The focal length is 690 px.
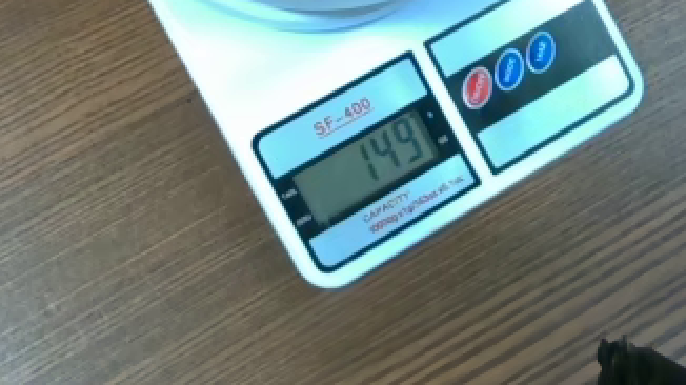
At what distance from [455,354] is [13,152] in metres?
0.183

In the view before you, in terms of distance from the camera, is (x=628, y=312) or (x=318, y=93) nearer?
(x=318, y=93)

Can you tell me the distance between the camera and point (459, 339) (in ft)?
0.881

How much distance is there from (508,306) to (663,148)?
0.093 m

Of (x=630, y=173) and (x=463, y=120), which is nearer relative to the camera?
(x=463, y=120)

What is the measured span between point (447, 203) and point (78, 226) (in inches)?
5.35

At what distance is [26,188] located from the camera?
24.7cm

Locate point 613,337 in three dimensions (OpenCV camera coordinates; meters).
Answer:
(0.105, 0.056, 0.278)

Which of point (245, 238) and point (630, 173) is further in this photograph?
point (630, 173)

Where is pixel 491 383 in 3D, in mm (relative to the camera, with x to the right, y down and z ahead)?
(56, 72, 270)

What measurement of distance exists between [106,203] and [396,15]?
5.04 inches

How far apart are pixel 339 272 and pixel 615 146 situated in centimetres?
12.7

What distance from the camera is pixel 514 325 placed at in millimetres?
272

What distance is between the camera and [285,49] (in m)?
0.240

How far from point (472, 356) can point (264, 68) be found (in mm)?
134

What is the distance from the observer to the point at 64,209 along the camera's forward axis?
24.9cm

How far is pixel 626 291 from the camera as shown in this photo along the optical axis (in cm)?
28.0

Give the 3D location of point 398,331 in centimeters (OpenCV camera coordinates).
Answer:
(2.0, 5.2, 26.5)

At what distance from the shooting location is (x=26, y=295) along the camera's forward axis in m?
0.245

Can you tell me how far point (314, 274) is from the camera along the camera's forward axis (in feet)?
0.802

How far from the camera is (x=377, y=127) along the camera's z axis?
247 millimetres
